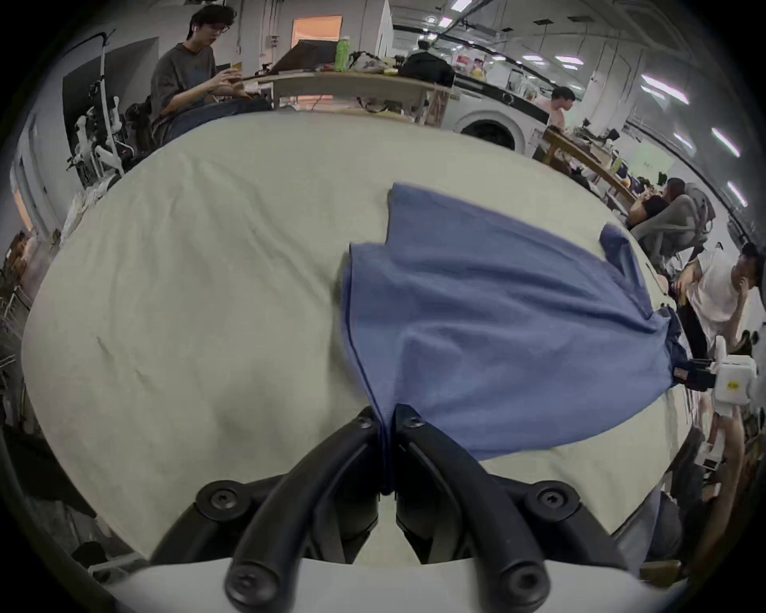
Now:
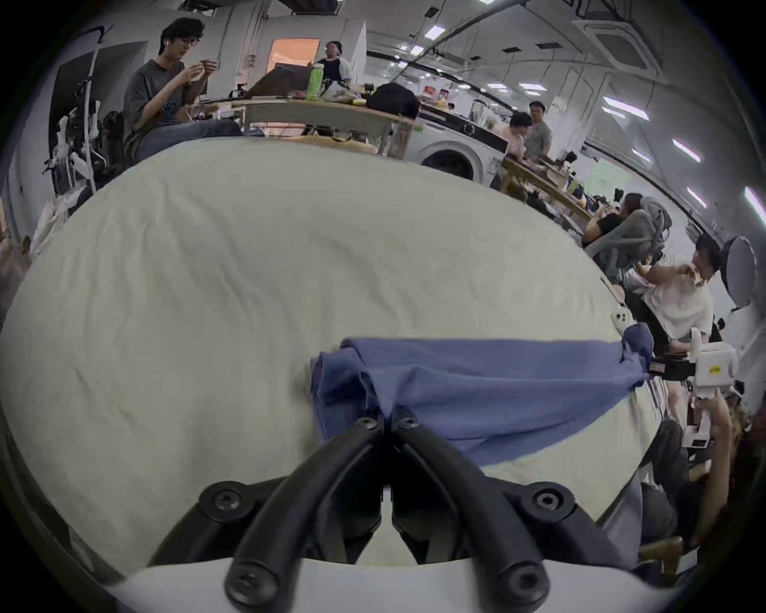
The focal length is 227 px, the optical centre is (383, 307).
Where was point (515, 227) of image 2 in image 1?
[559, 200]
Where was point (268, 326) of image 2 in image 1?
[298, 287]
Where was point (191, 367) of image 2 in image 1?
[217, 329]
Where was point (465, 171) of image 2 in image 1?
[506, 142]
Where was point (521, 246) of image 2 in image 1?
[565, 219]
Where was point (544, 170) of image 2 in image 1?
[587, 145]
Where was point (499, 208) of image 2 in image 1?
[541, 178]
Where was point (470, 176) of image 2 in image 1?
[512, 147]
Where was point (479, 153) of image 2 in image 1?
[520, 124]
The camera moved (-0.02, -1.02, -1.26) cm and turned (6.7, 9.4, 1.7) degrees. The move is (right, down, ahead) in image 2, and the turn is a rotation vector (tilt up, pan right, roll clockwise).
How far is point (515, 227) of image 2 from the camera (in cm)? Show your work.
In image 1: (559, 200)
Lens distortion: too large to triangulate
Depth: about 57.8 cm
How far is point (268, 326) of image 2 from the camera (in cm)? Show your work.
In image 1: (298, 287)
Lens distortion: too large to triangulate
Depth: about 17.9 cm
